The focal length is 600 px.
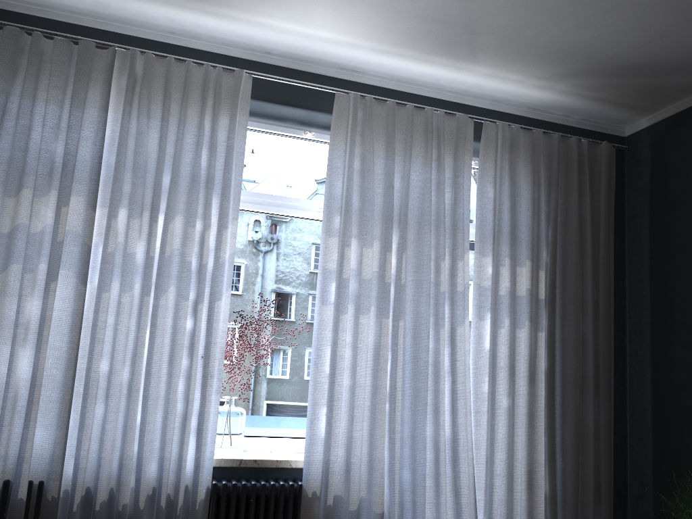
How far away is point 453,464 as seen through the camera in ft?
10.1

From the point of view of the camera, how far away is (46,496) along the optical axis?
8.46 ft

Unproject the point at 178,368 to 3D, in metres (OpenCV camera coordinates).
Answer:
(-0.77, 0.46, 2.76)

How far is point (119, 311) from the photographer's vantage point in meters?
2.73

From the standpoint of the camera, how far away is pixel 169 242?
9.32 ft

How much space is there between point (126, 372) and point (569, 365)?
237cm

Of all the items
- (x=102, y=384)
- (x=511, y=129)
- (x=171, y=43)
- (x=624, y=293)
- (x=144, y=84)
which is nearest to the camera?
(x=102, y=384)

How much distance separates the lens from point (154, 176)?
114 inches

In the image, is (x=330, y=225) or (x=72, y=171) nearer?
(x=72, y=171)

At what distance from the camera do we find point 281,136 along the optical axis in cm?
351

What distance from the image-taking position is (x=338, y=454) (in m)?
2.98

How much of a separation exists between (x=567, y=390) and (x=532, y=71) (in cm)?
180

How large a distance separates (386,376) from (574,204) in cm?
155

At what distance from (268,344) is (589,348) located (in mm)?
1826

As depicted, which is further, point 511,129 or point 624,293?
point 624,293

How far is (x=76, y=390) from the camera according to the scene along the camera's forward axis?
8.72 ft

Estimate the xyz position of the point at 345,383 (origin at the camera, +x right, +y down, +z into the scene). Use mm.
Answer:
(-2, 580, 3035)

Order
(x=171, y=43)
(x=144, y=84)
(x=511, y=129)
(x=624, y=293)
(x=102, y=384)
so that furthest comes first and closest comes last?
(x=624, y=293), (x=511, y=129), (x=171, y=43), (x=144, y=84), (x=102, y=384)

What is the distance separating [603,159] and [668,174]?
39 centimetres

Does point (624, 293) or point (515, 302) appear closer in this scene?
point (515, 302)

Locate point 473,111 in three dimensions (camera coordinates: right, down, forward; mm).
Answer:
(780, -963, 3671)

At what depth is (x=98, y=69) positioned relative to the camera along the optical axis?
291 cm

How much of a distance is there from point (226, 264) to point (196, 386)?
60 centimetres
